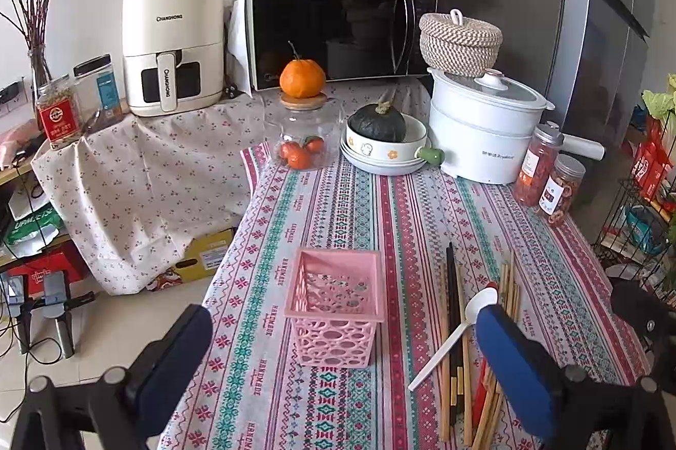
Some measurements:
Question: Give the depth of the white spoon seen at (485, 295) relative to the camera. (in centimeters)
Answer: 34.3 cm

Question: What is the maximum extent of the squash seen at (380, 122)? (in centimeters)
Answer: 10.0 cm

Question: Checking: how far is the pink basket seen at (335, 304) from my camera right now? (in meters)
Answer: 0.324 m

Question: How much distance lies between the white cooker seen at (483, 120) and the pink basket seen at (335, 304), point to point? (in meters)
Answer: 0.377 m

